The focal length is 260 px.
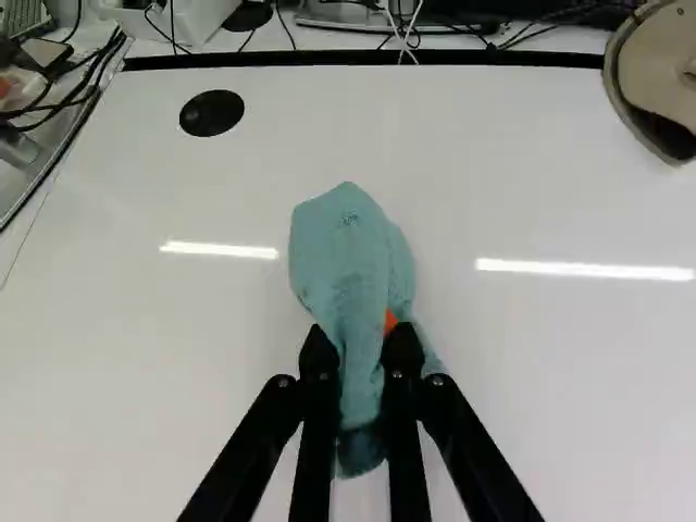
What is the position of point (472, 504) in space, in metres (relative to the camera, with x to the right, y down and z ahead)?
(0.041, 0.083, 0.090)

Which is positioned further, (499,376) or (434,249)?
(434,249)

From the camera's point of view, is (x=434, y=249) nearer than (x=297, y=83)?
Yes

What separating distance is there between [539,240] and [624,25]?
38.4cm

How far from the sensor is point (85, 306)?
247 mm

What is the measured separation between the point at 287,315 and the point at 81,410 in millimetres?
188

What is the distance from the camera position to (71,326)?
239 millimetres

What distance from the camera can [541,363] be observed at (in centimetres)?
21.9

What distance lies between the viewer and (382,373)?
4.70 inches

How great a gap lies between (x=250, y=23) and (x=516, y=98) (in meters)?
0.409

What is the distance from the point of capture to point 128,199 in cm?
29.5

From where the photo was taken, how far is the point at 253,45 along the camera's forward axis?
0.380 metres

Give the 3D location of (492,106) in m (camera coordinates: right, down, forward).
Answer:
(0.172, -0.210, 0.328)

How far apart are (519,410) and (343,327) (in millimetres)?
181

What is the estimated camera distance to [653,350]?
21.8cm

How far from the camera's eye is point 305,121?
32.9 cm

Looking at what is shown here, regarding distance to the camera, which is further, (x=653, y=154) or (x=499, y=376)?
(x=653, y=154)
